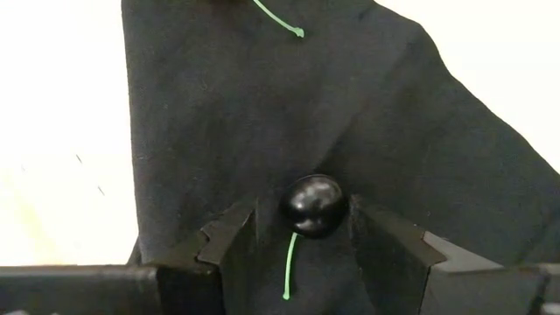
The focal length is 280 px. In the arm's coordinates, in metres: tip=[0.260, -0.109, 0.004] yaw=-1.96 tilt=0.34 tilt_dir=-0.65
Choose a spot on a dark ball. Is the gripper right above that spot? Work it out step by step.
Dark ball: pixel (337, 210)
Where the gripper would land: (308, 209)
Gap right in the picture ≈ 0.010 m
Gap up in the picture ≈ 0.001 m
Picture right, in the arm's axes = (cos(yaw), sin(yaw)) = (cos(-1.96), sin(-1.96)) = (-0.379, -0.925)
Picture up, in the arm's axes = (-sin(yaw), cos(yaw)) = (0.925, -0.379)
Move = gap right × picture right + gap up × picture up = 0.010 × (-0.379, -0.925) + 0.001 × (0.925, -0.379) = (-0.003, -0.010) m
Goal = tip + move = (0.260, -0.109) + (-0.003, -0.010) = (0.257, -0.119) m
Distance to move = √((-0.003)² + (-0.010)²) = 0.010 m
Lined up (within 0.02 m)? 0.010 < 0.02, so yes
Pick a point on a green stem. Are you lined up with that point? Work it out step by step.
Green stem: pixel (289, 261)
Where the gripper would land: (308, 209)
Gap right in the picture ≈ -0.007 m
Gap up in the picture ≈ -0.023 m
Picture right, in the arm's axes = (cos(yaw), sin(yaw)) = (cos(-1.96), sin(-1.96)) = (-0.379, -0.925)
Picture up, in the arm's axes = (-sin(yaw), cos(yaw)) = (0.925, -0.379)
Move = gap right × picture right + gap up × picture up = -0.007 × (-0.379, -0.925) + (-0.023) × (0.925, -0.379) = (-0.019, 0.015) m
Goal = tip + move = (0.260, -0.109) + (-0.019, 0.015) = (0.241, -0.094) m
Distance to move = √((-0.019)² + 0.015²) = 0.024 m
Lined up (within 0.02 m)? 0.024 ≥ 0.02, so no
